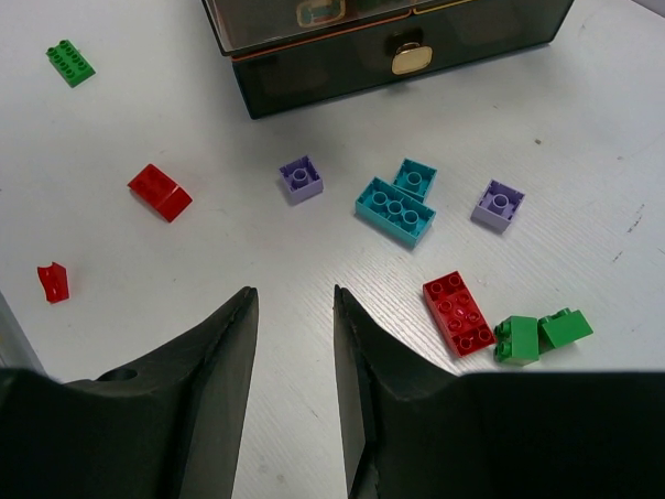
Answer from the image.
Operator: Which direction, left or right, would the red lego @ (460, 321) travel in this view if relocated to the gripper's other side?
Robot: left
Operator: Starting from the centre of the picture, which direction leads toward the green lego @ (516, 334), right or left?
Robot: right
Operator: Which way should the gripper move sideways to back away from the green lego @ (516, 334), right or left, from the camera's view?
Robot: left
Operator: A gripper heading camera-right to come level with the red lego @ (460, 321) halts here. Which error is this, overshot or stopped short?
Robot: stopped short
